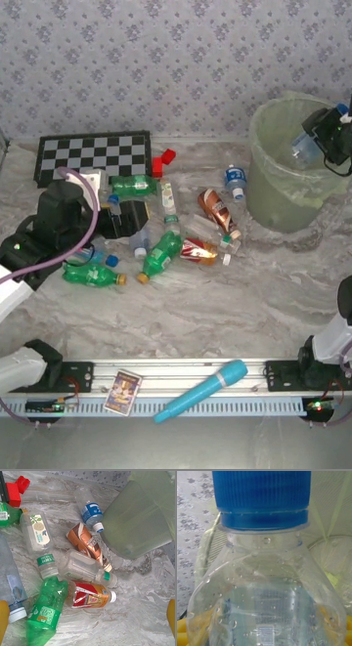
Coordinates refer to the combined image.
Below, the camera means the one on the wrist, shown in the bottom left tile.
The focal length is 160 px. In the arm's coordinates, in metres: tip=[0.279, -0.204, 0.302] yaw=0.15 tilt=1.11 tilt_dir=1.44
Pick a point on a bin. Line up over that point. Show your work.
Bin: at (147, 517)
Spot straight below the gripper: (15, 638)
Error right in the image ≈ 0.233 m
Error up in the image ≈ 0.273 m
Image right, in the arm's axes = (cos(yaw), sin(yaw)) = (cos(0.15), sin(0.15)) = (0.989, 0.149)
Image up, in the arm's axes = (-sin(yaw), cos(yaw)) = (-0.149, 0.989)
Move = error right × image right + error up × image up = 0.233 × (0.989, 0.149) + 0.273 × (-0.149, 0.989) = (0.190, 0.305) m
Goal = tip + move = (0.279, -0.204) + (0.190, 0.305) = (0.469, 0.101) m
Distance to move = √(0.190² + 0.305²) = 0.359 m
Already lined up (within 0.02 m)? 0.359 ≥ 0.02, so no
